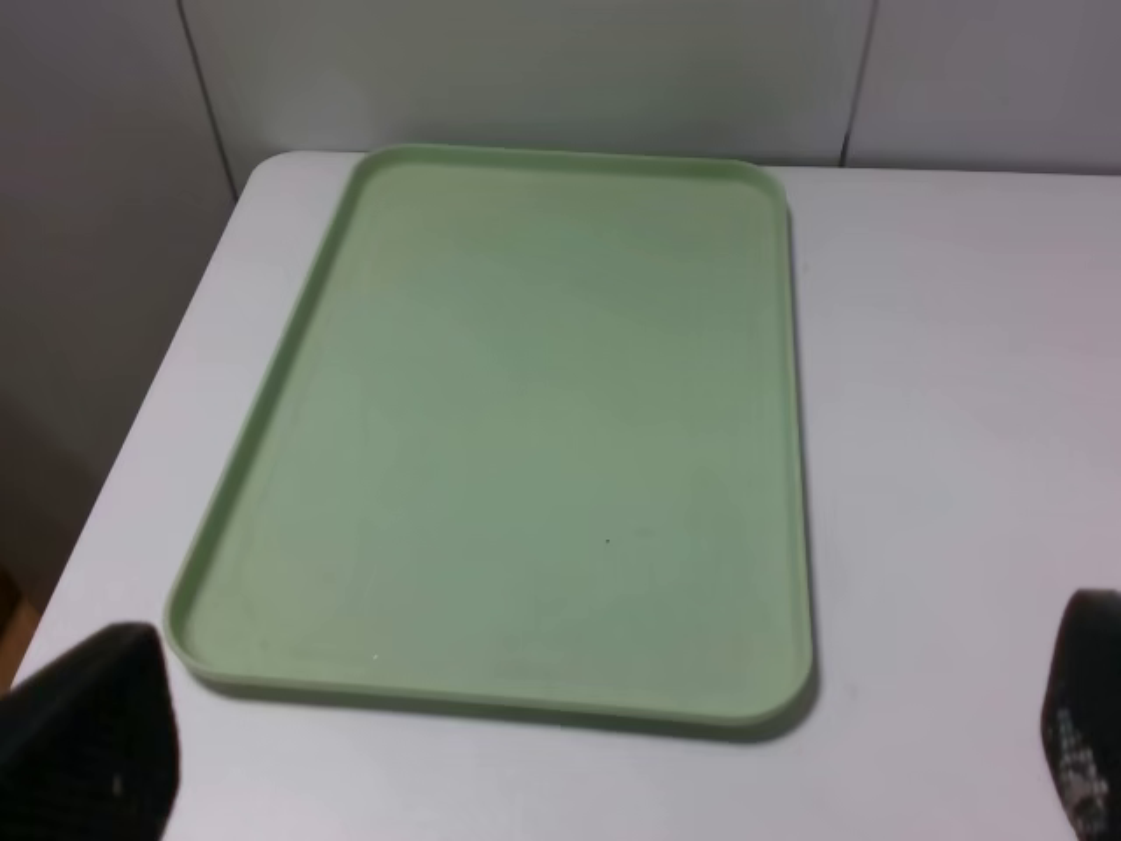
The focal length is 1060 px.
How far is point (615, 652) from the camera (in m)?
0.442
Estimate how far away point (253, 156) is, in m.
0.683
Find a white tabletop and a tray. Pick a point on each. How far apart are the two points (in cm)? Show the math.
White tabletop: at (946, 438), depth ≈ 52.4 cm
Tray: at (524, 438), depth ≈ 52.3 cm
Gap across the image ≈ 20.7 cm
Depth gap = 52.4 - 52.3 = 0.1 cm
Total distance = √(gap across the image² + depth gap²) = √(20.7² + 0.1²) = 20.7 cm
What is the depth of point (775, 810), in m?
0.399
